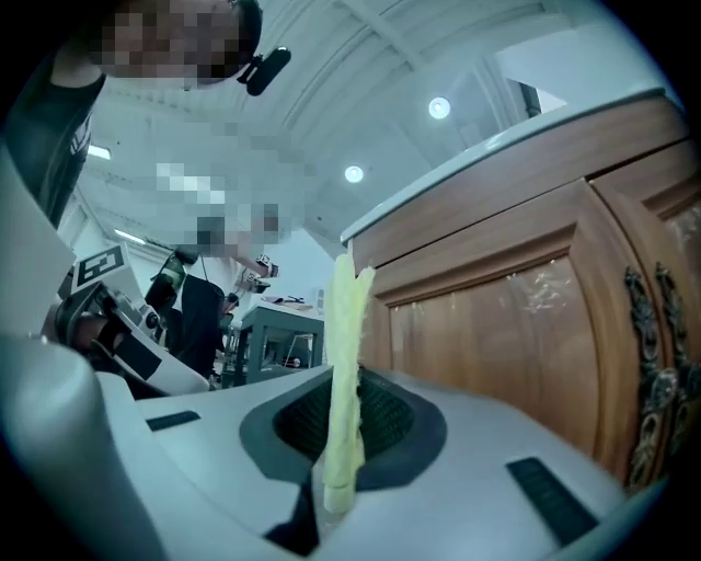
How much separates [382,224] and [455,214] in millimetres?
96

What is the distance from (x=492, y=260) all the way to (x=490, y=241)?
0.016 meters

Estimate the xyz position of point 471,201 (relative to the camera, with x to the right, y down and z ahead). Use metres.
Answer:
(0.113, -0.077, 0.125)

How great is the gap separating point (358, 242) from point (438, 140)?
482.6cm

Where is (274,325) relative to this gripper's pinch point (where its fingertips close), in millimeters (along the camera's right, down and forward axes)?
(-368, 156, 661)

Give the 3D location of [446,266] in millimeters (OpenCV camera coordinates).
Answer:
(85, -15, 134)

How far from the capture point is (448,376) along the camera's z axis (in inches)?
4.37

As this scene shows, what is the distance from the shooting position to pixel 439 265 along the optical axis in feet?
0.455

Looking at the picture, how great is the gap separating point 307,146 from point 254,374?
8.320 ft

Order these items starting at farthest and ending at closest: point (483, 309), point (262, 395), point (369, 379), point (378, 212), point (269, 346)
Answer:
point (269, 346) > point (378, 212) > point (483, 309) > point (369, 379) > point (262, 395)

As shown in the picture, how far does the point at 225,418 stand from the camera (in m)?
0.038

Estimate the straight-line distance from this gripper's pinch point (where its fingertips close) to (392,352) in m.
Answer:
0.072

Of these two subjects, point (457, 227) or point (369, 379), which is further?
point (457, 227)

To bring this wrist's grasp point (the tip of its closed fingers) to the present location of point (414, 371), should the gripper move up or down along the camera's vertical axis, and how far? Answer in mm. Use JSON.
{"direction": "down", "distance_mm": 26}

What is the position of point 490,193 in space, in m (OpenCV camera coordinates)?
(0.126, -0.081, 0.111)

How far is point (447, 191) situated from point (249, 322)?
1.036 m

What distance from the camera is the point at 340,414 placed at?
8.2 cm

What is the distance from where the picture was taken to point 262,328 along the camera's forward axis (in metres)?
0.729

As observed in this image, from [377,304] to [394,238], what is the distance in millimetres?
81

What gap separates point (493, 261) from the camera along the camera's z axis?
0.104 metres

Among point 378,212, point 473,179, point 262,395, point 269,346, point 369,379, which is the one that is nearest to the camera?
point 262,395

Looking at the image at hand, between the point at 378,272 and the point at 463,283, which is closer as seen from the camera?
the point at 463,283

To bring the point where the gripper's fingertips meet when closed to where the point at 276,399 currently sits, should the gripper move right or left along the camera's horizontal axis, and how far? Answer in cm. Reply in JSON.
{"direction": "left", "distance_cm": 2.3}

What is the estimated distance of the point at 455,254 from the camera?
5.10 inches

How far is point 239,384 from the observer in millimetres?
1067

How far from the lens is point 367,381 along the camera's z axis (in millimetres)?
82

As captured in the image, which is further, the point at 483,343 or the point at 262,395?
the point at 483,343
